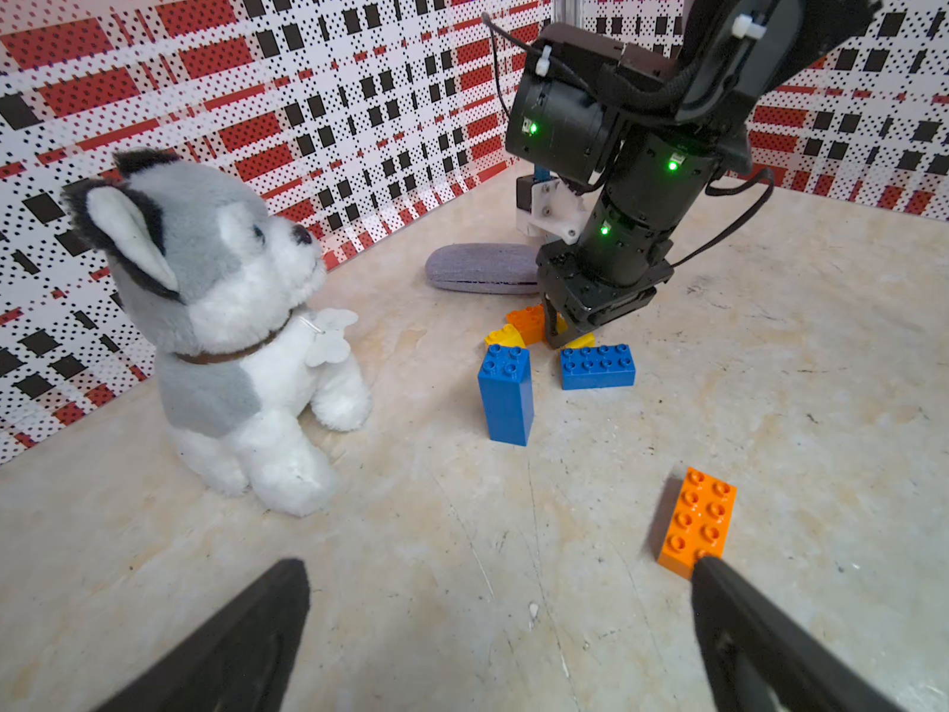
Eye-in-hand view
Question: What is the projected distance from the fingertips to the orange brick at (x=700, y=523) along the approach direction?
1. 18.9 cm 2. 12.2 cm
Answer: 2. 12.2 cm

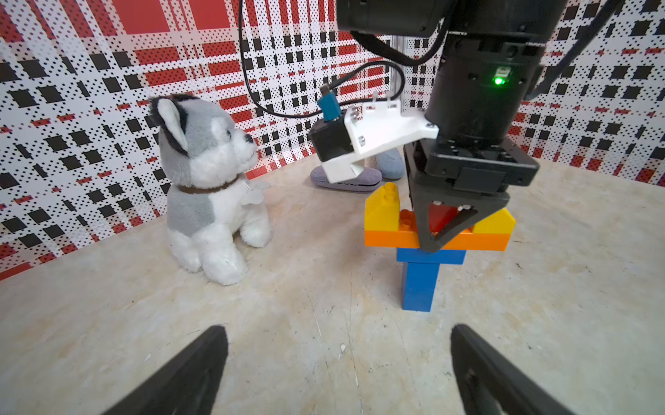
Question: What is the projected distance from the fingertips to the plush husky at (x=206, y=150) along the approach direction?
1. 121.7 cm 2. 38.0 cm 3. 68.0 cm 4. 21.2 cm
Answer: 4. 21.2 cm

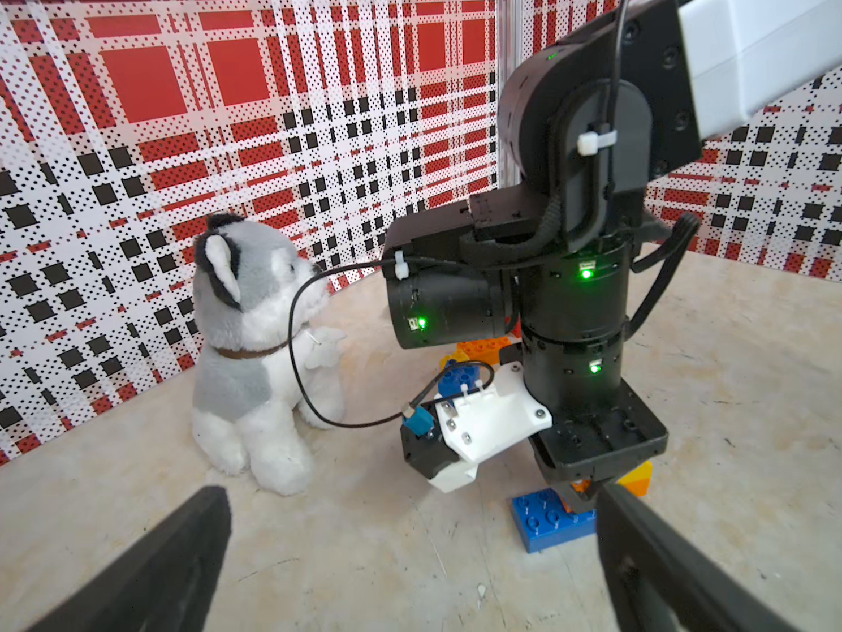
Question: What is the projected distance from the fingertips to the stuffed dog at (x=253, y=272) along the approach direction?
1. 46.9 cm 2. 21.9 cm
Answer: 2. 21.9 cm

